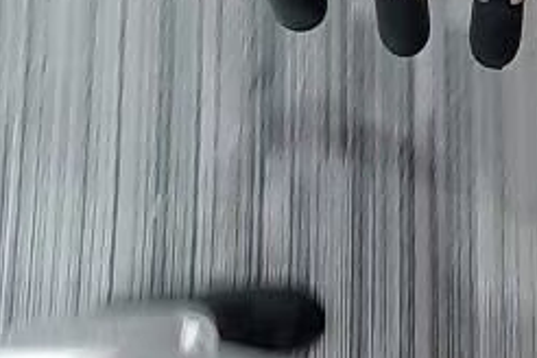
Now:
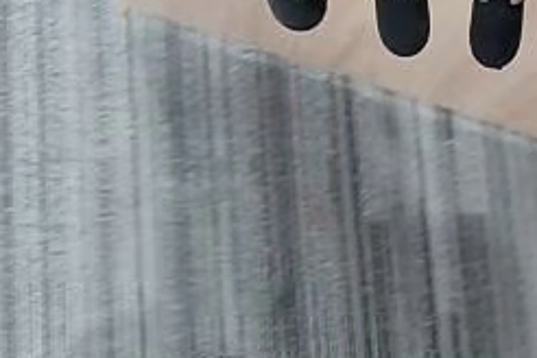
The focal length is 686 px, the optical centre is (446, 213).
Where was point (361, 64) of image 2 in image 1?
out of view
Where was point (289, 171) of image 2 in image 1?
out of view
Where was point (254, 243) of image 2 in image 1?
[235, 18]
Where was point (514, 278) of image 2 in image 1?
[490, 98]
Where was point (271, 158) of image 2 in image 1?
out of view
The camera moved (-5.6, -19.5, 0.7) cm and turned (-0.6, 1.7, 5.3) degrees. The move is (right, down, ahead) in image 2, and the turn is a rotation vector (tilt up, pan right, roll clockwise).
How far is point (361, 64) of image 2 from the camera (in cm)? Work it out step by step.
Same point in image 1: out of view, so can't triangulate
Depth ≈ 62.7 cm
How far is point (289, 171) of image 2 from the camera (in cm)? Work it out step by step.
Same point in image 1: out of view, so can't triangulate
Depth ≈ 64.4 cm
